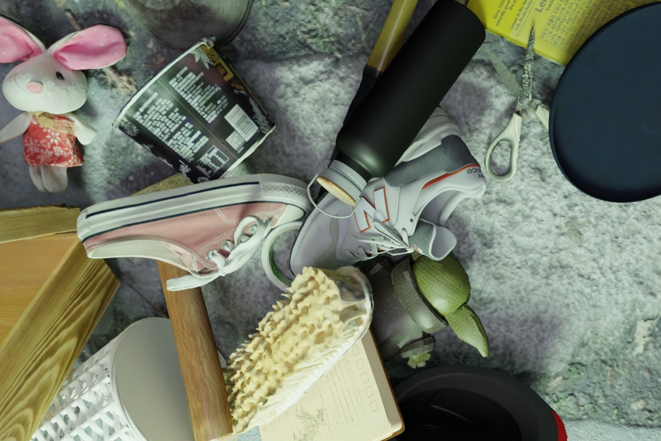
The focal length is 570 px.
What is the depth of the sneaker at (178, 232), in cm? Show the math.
Edges: (86, 253), (310, 208)
Real size parallel to the image plane: about 23.0 cm
Apparent size = sqrt((310 - 86)^2 + (253 - 208)^2) = 228 px
Depth = focal length * real size / apparent size = 570 * 23.0 / 228 = 57.5 cm
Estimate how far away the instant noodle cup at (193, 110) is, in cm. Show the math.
Edges: (113, 127), (214, 44)
Real size parallel to the image plane: about 13.6 cm
Apparent size = sqrt((214 - 113)^2 + (127 - 44)^2) = 131 px
Depth = focal length * real size / apparent size = 570 * 13.6 / 131 = 59.2 cm
